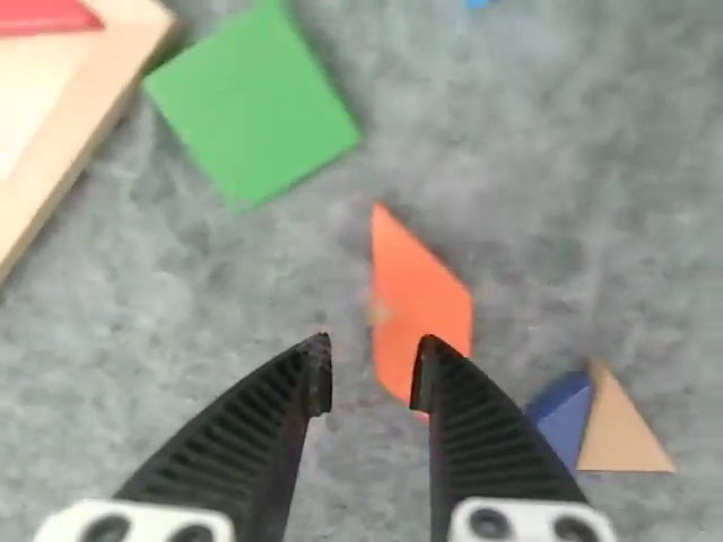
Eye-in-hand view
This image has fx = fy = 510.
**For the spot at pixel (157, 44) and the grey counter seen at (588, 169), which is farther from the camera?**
The grey counter seen at (588, 169) is farther.

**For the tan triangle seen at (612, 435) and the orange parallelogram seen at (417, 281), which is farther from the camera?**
The tan triangle is farther.

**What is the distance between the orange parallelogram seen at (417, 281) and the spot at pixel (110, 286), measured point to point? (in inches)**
Roughly 3.2 in in a straight line.

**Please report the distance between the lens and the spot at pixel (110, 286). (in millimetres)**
Around 135 mm.

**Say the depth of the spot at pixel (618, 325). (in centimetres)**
The spot at pixel (618, 325) sits about 15.1 cm away.

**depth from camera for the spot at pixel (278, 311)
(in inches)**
Somewhere near 5.6 in.

